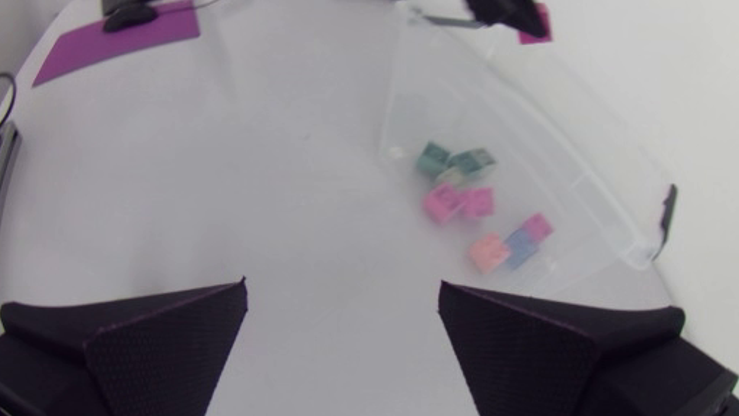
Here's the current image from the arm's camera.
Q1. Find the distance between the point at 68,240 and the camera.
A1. About 22.2 cm.

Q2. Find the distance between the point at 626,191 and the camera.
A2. About 45.7 cm.

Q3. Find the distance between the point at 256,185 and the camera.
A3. About 31.7 cm.

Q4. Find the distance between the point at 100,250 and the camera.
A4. About 22.9 cm.

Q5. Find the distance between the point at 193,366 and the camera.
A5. About 6.5 cm.

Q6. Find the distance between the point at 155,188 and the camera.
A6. About 28.4 cm.

